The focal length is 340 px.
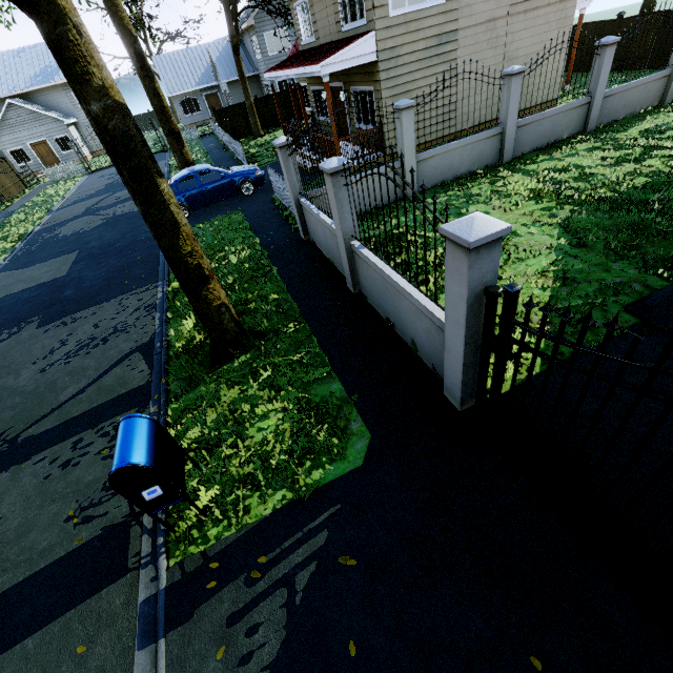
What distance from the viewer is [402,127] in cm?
877

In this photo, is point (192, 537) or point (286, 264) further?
point (286, 264)

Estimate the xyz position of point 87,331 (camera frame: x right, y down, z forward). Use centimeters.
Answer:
(-609, -12, 824)

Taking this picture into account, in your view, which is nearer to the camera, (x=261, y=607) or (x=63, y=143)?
(x=261, y=607)

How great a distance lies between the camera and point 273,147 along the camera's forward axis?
19703 millimetres

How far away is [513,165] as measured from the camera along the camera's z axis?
10148 mm

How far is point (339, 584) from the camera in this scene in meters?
3.29

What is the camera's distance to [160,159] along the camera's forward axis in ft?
88.3

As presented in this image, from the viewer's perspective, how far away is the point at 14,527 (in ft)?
15.1

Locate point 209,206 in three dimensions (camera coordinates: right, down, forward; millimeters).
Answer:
(-5225, -5355, 13875)

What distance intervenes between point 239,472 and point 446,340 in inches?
122

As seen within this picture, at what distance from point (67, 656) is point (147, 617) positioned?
0.79 m

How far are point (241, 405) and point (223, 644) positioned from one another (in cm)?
286

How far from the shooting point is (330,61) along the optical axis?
10.3m

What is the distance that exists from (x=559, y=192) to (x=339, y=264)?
5.56m

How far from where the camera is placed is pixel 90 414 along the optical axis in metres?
5.98

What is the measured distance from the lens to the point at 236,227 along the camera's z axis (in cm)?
1103

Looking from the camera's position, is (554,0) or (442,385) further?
(554,0)

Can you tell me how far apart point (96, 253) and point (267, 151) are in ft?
37.3

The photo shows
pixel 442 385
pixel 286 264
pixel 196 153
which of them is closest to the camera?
pixel 442 385

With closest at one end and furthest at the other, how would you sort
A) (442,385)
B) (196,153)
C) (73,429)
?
(442,385)
(73,429)
(196,153)

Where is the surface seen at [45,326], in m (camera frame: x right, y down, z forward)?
(-7.68, -0.26, 8.89)

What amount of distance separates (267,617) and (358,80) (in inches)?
599
